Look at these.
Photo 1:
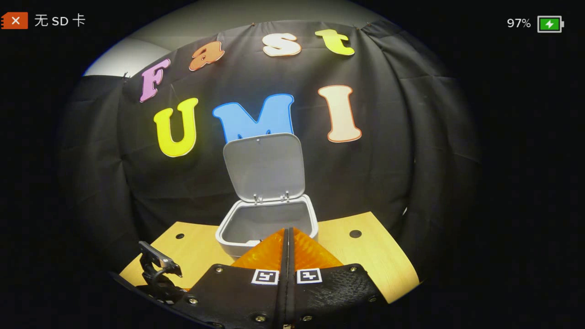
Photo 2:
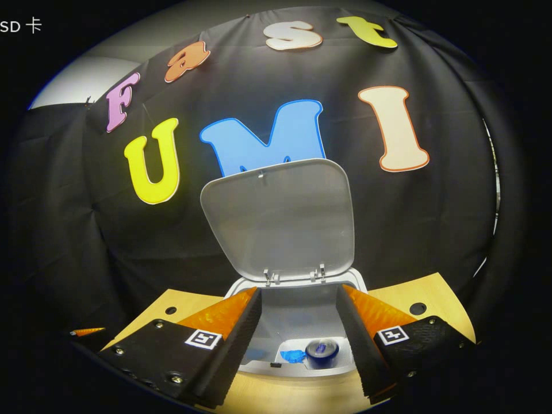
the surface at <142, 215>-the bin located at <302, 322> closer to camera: The bin located at <302, 322>.
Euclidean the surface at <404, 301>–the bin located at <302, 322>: 32.6 cm.
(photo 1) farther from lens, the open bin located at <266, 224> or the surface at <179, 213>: The surface at <179, 213>.
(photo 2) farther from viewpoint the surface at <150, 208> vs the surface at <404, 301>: The surface at <150, 208>.
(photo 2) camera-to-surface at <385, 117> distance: 38.0 cm.
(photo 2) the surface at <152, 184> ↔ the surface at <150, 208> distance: 11.0 cm.
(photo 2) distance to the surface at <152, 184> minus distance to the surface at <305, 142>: 8.6 cm.
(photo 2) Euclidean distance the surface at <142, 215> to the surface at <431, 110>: 108.0 cm.
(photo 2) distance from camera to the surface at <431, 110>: 32.5 cm.
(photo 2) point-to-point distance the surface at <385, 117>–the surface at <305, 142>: 24.2 cm.
